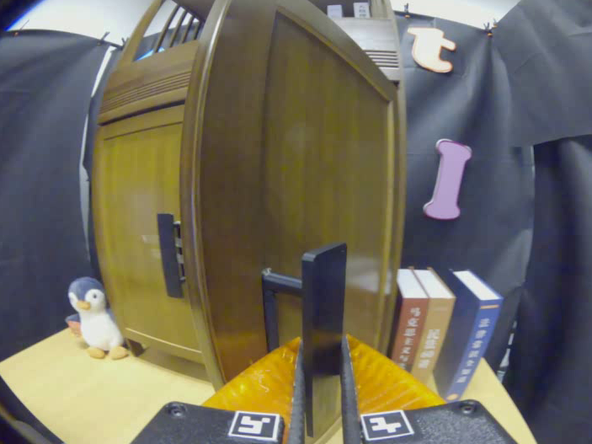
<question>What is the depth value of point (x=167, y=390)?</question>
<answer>414 mm</answer>
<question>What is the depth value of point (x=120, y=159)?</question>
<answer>397 mm</answer>
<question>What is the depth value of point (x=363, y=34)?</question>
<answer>297 mm</answer>
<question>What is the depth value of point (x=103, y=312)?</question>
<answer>503 mm</answer>
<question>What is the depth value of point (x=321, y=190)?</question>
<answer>201 mm</answer>
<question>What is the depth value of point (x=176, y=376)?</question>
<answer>467 mm</answer>
